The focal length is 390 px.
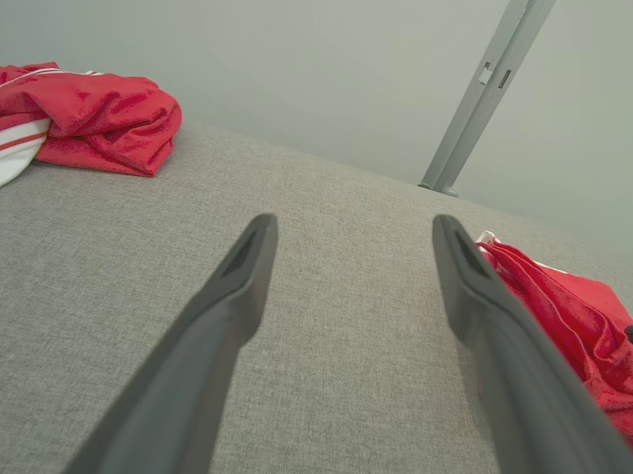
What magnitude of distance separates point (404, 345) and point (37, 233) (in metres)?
0.246

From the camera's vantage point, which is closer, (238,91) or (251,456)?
(251,456)

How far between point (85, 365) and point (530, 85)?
724 millimetres

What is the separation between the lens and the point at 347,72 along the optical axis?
62.8 centimetres

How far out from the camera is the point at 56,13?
1.962ft

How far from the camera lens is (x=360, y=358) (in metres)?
0.247

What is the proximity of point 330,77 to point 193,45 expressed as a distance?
22.8 cm

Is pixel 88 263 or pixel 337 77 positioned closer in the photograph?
pixel 88 263

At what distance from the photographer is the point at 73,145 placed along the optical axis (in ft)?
0.975

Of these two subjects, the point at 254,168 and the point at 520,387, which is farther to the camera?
the point at 254,168

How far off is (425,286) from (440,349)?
0.059 m

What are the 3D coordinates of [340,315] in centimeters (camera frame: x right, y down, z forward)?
(1.7, 5.3, 26.7)

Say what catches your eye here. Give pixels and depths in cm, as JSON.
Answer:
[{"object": "garment", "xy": [596, 337], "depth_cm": 23.5}]

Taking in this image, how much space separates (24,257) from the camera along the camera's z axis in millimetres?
235

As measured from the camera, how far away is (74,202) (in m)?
0.275

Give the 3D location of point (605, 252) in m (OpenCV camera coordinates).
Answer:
(0.397, 0.023, 0.503)

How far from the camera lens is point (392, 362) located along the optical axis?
25.3 cm

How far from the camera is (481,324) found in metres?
0.078
